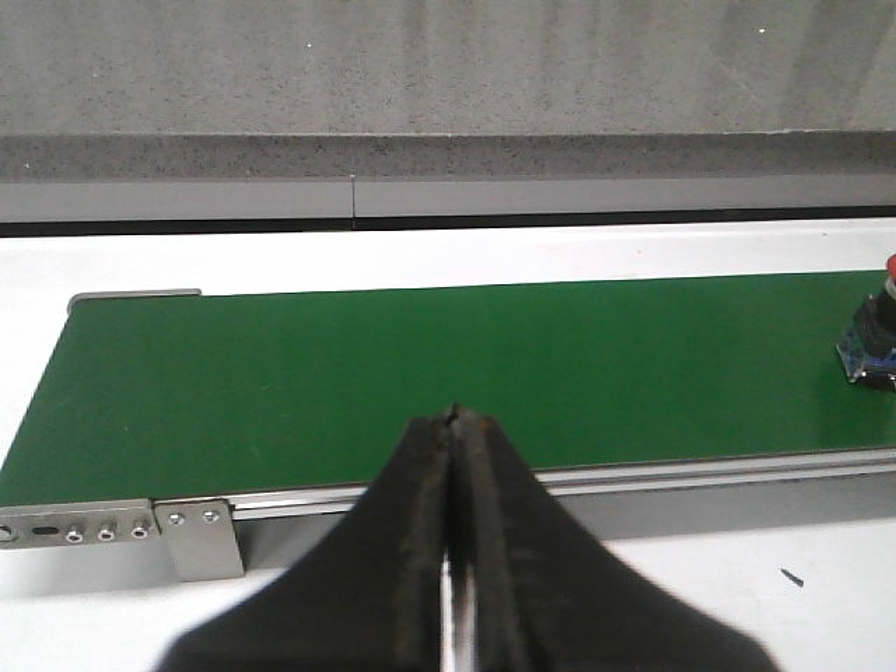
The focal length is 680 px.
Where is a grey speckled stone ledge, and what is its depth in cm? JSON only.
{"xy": [704, 154], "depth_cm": 59.8}
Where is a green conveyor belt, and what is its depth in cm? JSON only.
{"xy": [175, 395], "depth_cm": 37.3}
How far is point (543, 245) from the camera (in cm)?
61.2
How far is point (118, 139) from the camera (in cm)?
53.1
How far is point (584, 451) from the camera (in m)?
0.356
